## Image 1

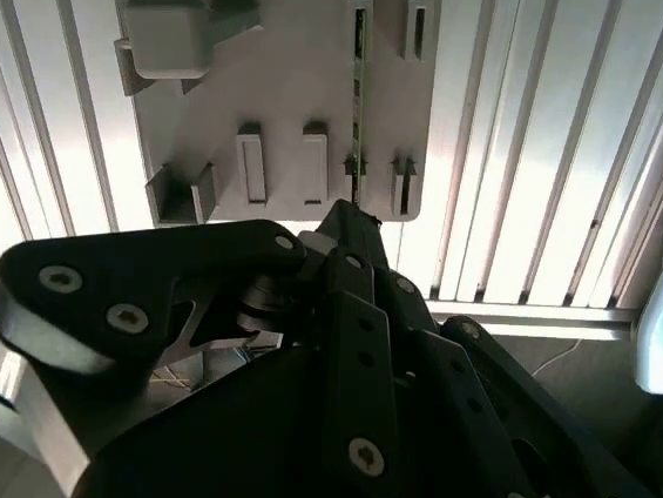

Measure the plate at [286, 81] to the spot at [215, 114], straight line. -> about 5.7 centimetres
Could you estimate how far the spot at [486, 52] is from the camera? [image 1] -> about 31.4 centimetres
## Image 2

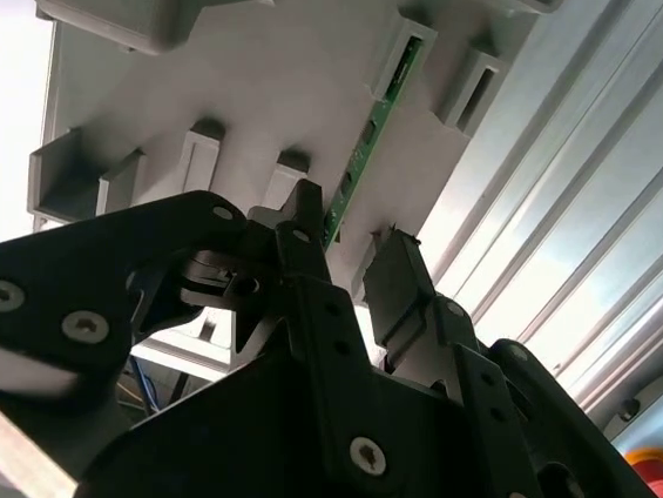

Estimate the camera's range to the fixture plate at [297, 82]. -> about 22.9 centimetres
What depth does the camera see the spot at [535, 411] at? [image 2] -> about 10.7 centimetres
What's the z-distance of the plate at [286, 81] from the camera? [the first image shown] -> about 31.9 centimetres
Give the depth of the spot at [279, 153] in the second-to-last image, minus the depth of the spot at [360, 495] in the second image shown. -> 28.4 centimetres
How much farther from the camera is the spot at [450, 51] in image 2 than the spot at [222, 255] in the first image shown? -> 12.0 centimetres
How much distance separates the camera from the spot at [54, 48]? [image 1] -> about 31.6 centimetres
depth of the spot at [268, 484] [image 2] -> about 6.4 centimetres
